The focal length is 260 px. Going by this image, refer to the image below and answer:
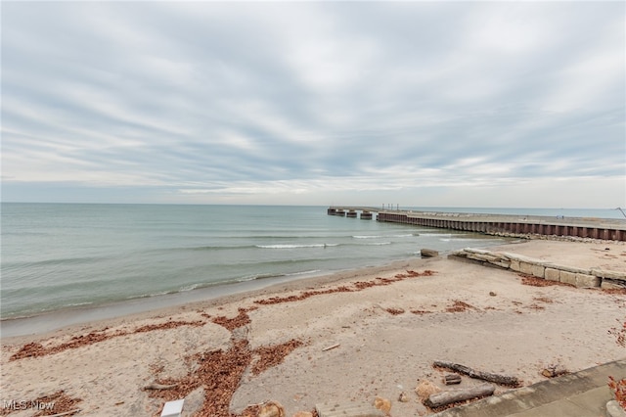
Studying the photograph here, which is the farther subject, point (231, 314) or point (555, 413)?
point (231, 314)

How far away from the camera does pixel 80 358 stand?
7121 millimetres

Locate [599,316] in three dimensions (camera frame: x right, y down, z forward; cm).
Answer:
(857, 324, 793)

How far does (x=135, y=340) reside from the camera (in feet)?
26.3

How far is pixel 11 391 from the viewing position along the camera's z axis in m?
5.82

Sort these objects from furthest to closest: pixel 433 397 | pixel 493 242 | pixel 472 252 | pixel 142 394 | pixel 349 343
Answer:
pixel 493 242 > pixel 472 252 > pixel 349 343 > pixel 142 394 > pixel 433 397

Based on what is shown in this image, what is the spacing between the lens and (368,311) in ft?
30.6

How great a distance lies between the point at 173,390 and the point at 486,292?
11745 millimetres

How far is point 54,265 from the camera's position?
1852cm

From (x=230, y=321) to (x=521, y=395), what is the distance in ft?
26.2

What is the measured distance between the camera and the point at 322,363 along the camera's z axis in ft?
19.5

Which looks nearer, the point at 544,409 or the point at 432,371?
the point at 544,409

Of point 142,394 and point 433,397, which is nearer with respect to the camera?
point 433,397

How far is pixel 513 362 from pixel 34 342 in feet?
44.7

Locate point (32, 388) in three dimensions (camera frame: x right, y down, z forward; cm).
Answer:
(-622, 399, 588)

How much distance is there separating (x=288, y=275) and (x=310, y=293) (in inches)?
195

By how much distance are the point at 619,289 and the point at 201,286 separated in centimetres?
1873

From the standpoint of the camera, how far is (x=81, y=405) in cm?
509

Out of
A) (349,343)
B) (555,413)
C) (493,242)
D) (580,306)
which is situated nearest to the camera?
(555,413)

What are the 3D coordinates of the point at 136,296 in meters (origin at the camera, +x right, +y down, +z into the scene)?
(-8.78, 4.35, 13.16)

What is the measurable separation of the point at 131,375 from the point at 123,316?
5.79 meters

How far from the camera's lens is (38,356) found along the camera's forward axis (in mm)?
7445

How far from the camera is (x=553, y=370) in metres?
5.01
